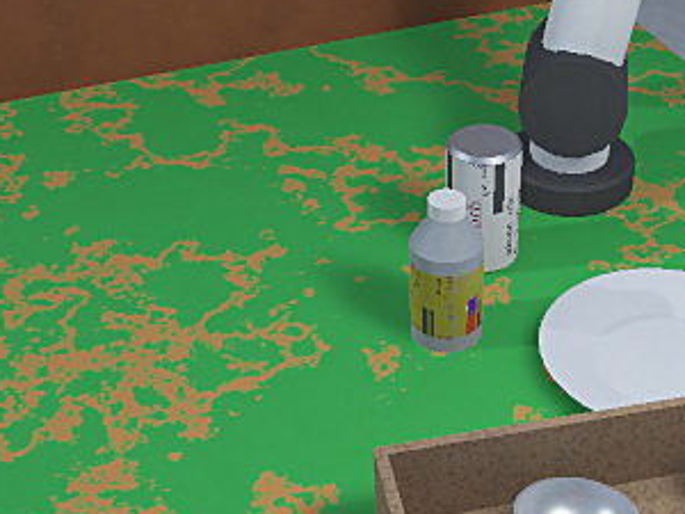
Q: For this image, determine the depth of the plate at <661, 339>. Give it in cm. Just the number.
A: 106.3
Q: Let me know the depth of the spot at <421, 487>. Give it in cm. Just the number.
A: 89.1
Q: Depth of the spot at <252, 179> from the viewer (cm)? Just the number.
A: 130.6
